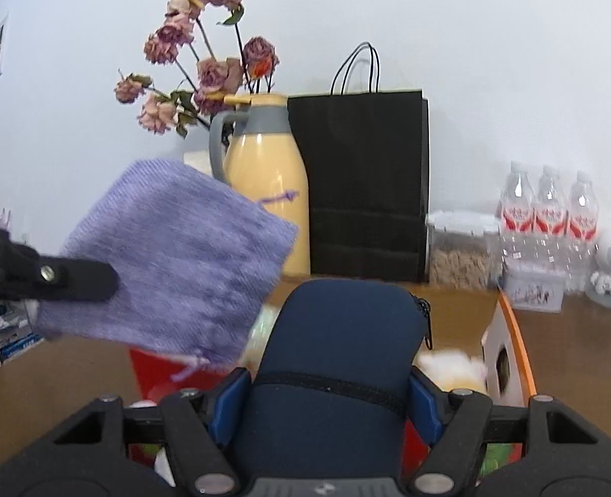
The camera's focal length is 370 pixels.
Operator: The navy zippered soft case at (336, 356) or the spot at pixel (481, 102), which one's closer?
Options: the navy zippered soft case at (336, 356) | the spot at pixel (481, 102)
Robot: the navy zippered soft case at (336, 356)
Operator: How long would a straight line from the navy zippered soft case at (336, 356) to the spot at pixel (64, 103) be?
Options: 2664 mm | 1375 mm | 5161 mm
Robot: 1375 mm
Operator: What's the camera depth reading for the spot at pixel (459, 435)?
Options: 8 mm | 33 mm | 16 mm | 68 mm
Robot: 68 mm
